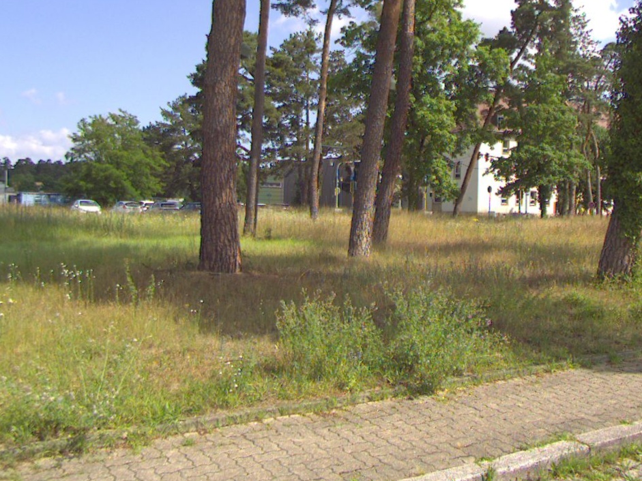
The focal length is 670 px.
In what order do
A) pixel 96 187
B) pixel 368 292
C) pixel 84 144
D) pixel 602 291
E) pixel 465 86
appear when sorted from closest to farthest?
pixel 368 292 < pixel 602 291 < pixel 465 86 < pixel 96 187 < pixel 84 144

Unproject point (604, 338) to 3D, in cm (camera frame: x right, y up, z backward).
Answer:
(298, -99, -720)

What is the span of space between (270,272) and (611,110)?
589cm

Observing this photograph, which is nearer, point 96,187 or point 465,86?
point 465,86

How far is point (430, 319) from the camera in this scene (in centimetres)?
679

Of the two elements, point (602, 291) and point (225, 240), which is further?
point (225, 240)

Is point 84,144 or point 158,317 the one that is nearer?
point 158,317

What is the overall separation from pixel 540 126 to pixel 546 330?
49.1 m

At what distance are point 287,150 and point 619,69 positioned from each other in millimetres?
64758

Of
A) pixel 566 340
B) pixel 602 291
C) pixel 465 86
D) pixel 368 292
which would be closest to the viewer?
pixel 566 340

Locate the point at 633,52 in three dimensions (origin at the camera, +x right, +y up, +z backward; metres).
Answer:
(4.54, 2.63, -9.73)

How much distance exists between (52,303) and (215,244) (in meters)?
3.45

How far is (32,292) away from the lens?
8.13 m

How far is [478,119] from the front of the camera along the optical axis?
160 ft

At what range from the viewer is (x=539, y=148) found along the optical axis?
50.8 m

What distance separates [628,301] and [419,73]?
129 feet

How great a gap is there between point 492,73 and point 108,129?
125ft

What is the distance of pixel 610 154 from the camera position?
33.0ft

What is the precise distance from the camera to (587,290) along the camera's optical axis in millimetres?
9601

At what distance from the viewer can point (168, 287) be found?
857cm

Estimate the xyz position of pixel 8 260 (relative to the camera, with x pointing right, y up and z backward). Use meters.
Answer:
(-6.13, -0.38, -13.09)

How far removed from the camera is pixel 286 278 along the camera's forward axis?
10.2 m

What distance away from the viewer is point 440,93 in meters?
49.0
